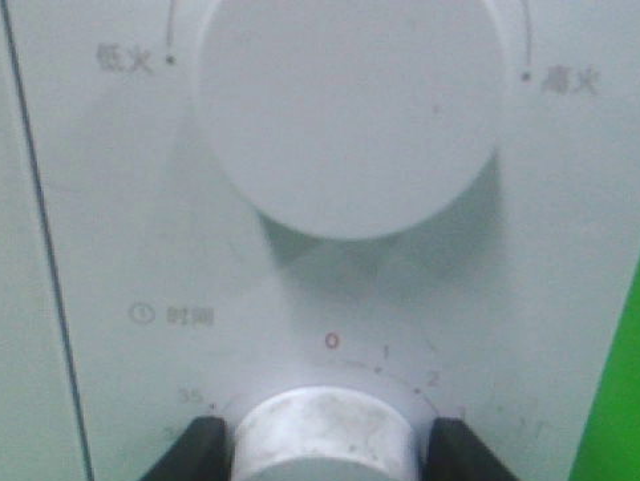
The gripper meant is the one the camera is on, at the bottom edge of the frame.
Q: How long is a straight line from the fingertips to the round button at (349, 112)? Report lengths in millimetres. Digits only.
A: 68
